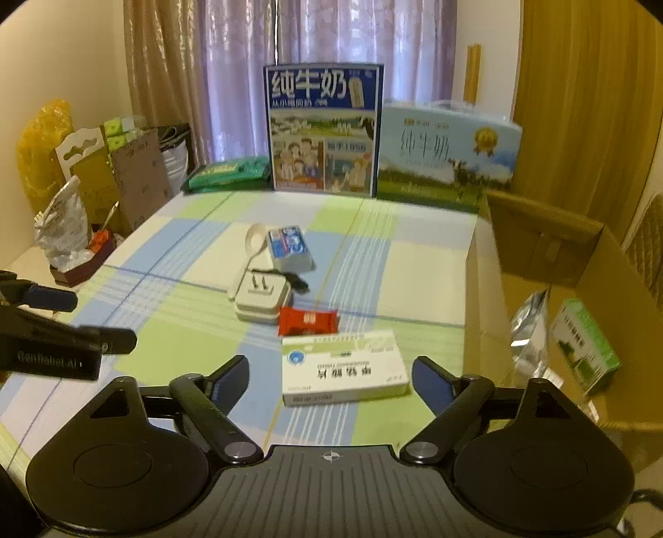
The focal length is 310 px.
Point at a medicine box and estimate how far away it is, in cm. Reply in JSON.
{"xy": [343, 368], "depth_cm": 29.4}
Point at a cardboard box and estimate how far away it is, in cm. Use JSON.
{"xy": [534, 248], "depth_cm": 39.2}
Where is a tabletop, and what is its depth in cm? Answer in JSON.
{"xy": [426, 269], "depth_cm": 45.1}
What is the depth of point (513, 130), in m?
0.450
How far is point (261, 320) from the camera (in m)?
0.367
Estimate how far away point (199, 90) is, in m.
1.282
